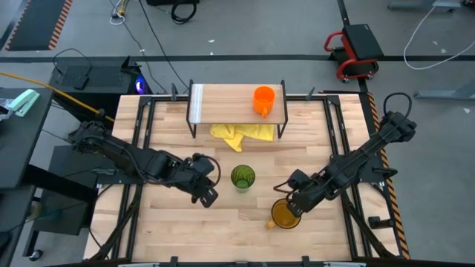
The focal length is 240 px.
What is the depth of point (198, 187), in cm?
60.9
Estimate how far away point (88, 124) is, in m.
0.681
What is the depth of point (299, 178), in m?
0.778
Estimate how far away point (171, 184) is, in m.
0.642
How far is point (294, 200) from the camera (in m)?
0.757
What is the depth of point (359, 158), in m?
0.644
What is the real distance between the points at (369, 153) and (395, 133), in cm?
8.8
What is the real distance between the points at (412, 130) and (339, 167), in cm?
24.8
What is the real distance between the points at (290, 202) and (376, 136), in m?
0.318
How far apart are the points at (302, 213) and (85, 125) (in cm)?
70.1
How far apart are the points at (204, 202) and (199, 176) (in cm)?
11.5
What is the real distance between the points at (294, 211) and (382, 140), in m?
0.329
